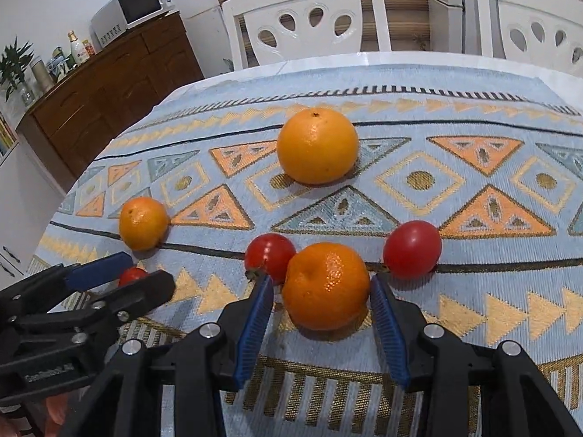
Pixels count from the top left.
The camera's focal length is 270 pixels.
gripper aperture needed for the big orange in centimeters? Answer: 5.6cm
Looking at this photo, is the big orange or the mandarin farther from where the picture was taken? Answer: the big orange
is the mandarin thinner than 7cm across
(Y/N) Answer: Y
